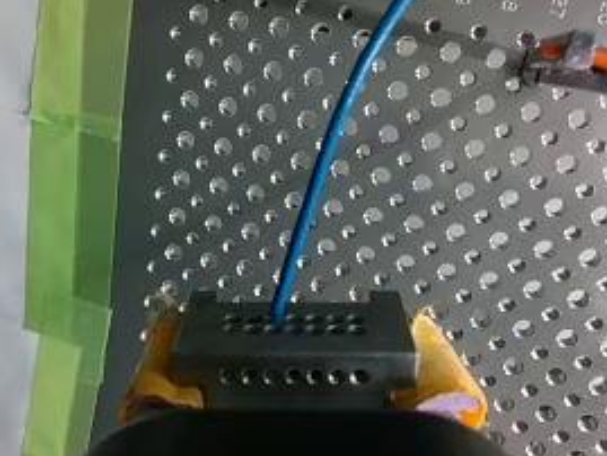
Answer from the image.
The camera sees the grey connector block at (294,332) at a depth of 130 millimetres.
The estimated depth of pixel (32,183) from the camera is 366 millimetres.
The grey connector block at (294,332) lies at a distance from pixel (82,430) of about 309 millimetres.
